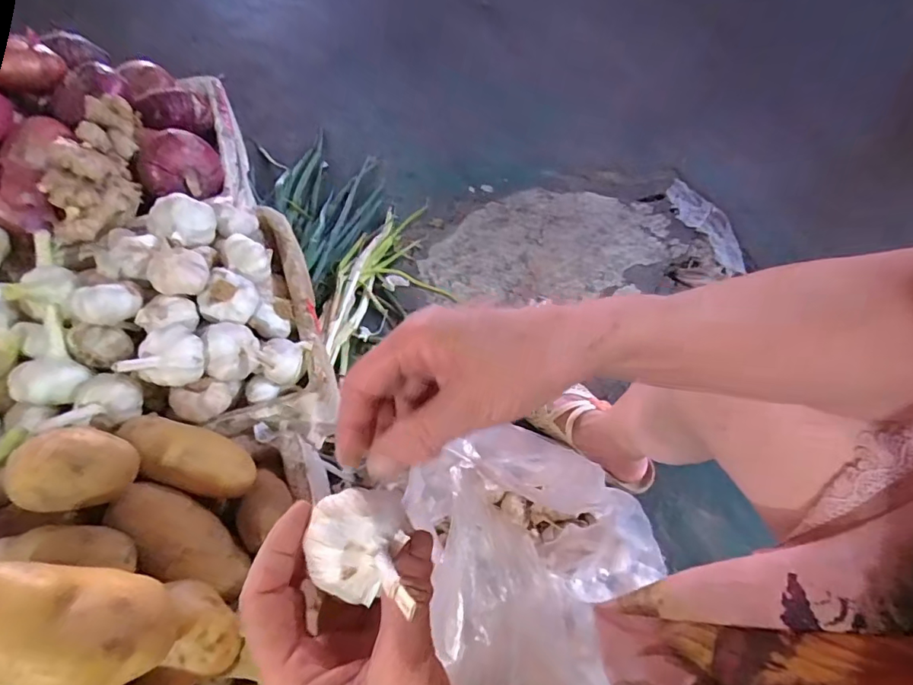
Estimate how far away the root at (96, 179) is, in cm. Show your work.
Opposite edges: (89, 96), (89, 243)
True size ≈ 17.4 cm
Apparent size = 243 − 96 = 147 px
Focal length ≈ 500 px
Distance from the camera = focal length × true size ÷ apparent size = 500 × 17.4 ÷ 147 = 59.2 cm
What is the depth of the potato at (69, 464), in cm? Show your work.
Opposite edges: (0, 477), (139, 462)
True size ≈ 10.8 cm
Apparent size = √((139 − 0)² + (477 − 462)²) = 140 px
Distance from the camera = focal length × true size ÷ apparent size = 500 × 10.8 ÷ 140 = 38.6 cm
